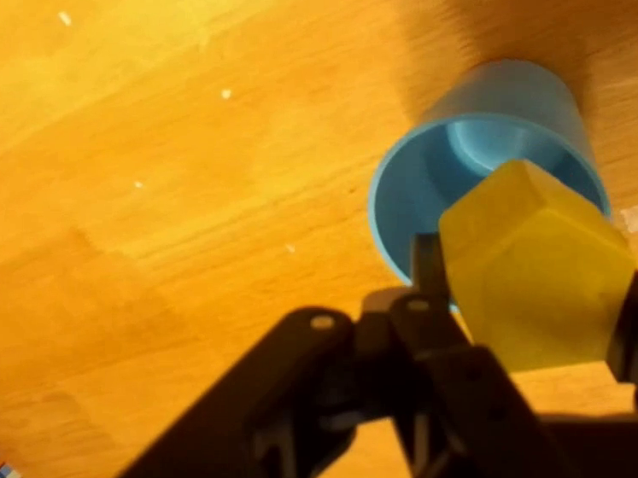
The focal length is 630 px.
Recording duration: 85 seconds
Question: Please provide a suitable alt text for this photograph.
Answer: A black gripper holds a yellow block above a blue cup on a wooden surface.

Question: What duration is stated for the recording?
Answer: 85 seconds

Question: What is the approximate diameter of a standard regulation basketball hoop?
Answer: A standard basketball hoop has a diameter of approximately 46 centimetres, or 18 inches.

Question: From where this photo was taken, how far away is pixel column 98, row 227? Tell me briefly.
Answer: About 37.0 cm from the camera.

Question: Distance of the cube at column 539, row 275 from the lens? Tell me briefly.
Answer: It's 12.7 cm away.

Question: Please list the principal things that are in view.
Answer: The view contains a blue cup, a yellow block, a black gripper and a wooden surface.

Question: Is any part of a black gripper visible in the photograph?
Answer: Yes, parts of a black gripper are visible.

